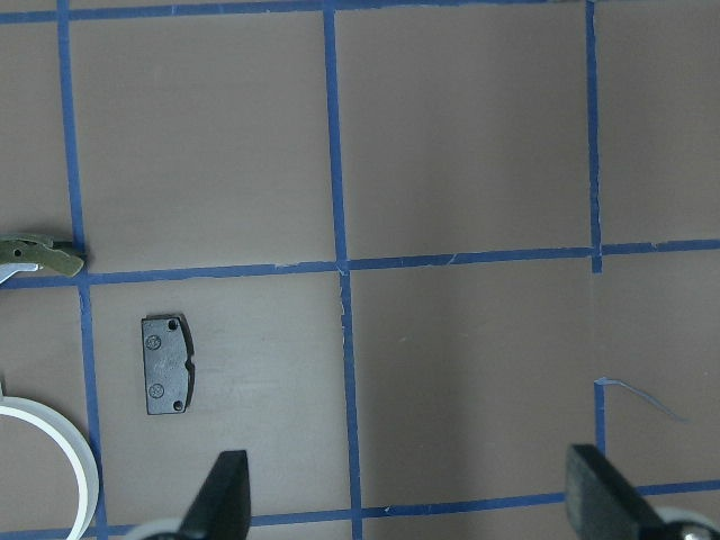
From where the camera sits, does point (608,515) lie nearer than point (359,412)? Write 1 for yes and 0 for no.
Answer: 1
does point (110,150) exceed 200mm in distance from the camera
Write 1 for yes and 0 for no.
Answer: 1
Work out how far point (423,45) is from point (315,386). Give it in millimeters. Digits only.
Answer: 334
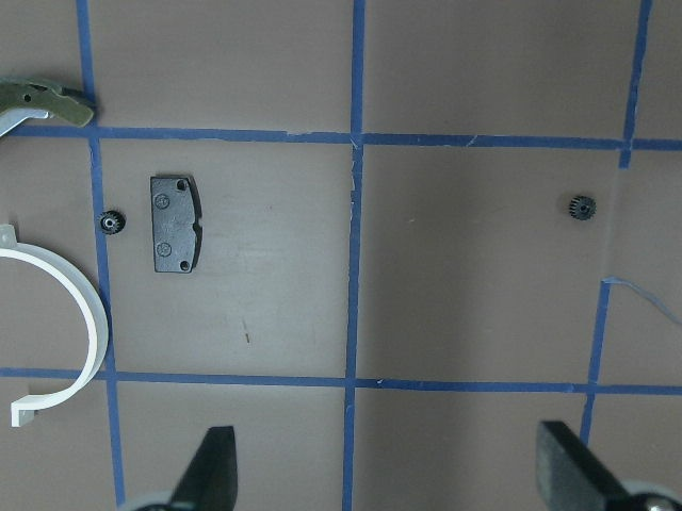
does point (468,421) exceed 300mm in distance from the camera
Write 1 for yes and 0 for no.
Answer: 1
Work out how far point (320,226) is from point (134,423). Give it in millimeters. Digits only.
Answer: 283
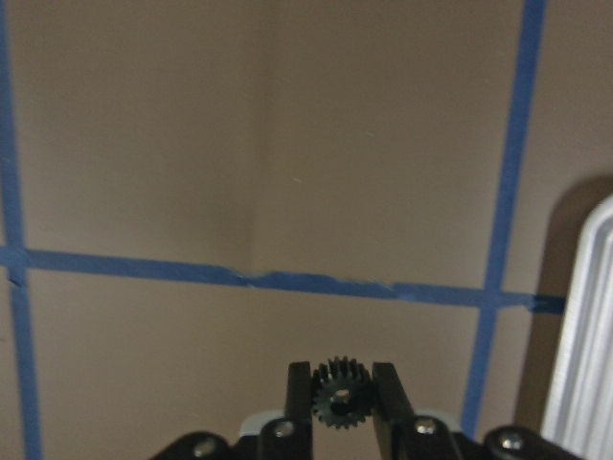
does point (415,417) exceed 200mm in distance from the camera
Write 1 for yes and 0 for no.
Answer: 0
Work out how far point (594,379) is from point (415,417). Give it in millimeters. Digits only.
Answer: 183
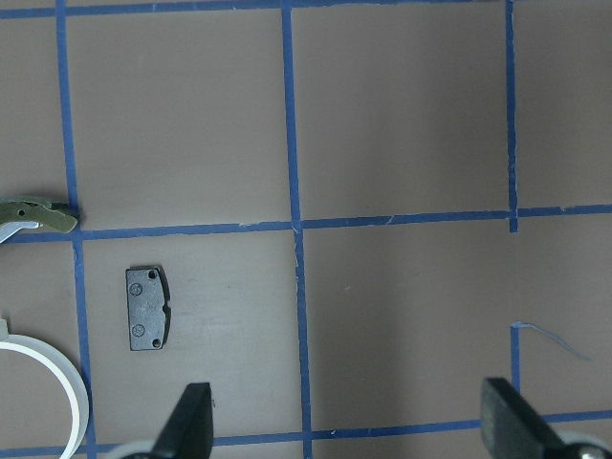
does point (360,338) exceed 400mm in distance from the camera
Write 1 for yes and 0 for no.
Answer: 1
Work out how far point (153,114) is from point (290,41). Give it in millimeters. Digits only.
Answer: 167
